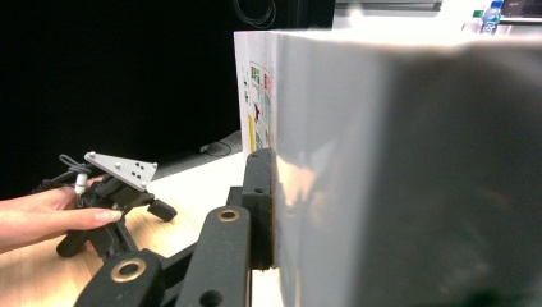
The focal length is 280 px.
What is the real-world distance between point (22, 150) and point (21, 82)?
282 mm

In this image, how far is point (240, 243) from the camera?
0.07 m

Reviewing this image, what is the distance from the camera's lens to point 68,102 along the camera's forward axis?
1.14 m

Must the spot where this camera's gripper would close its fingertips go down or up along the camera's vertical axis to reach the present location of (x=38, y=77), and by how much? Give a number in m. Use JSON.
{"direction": "up", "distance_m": 0.295}

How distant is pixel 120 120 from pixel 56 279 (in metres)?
1.13

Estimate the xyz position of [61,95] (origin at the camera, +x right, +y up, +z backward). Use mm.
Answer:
(-845, 236, -1118)

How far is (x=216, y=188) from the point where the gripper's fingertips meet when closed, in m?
0.42

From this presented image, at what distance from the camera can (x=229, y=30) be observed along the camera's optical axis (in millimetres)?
1484

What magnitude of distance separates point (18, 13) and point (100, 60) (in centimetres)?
27.2

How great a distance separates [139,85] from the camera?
51.57 inches

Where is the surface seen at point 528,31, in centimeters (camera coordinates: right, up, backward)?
(136.3, 64.4, -145.9)

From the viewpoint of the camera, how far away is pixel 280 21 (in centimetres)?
155.0

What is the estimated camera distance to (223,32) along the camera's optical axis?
57.79 inches

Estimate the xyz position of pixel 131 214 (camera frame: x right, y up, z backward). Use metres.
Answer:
(-0.228, -0.100, -0.453)

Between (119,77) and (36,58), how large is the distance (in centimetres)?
28.9

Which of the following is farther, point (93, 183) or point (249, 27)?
point (249, 27)

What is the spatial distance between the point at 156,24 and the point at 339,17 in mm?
1013

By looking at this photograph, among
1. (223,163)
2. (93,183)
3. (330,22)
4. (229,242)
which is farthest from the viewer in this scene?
(330,22)

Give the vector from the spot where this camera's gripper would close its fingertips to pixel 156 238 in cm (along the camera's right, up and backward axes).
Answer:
(-17.6, -11.9, -29.4)

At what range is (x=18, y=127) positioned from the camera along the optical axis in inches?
42.24

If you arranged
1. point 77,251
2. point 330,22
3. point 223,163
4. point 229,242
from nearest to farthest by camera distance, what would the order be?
point 229,242 < point 77,251 < point 223,163 < point 330,22

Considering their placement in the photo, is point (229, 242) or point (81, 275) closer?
point (229, 242)

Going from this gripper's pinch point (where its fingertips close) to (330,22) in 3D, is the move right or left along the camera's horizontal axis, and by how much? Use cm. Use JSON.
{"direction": "right", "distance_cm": 30.4}

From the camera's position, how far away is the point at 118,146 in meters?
1.38

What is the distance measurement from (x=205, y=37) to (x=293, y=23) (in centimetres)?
47.5

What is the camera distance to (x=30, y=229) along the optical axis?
295 mm

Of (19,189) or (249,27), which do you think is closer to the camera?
(19,189)
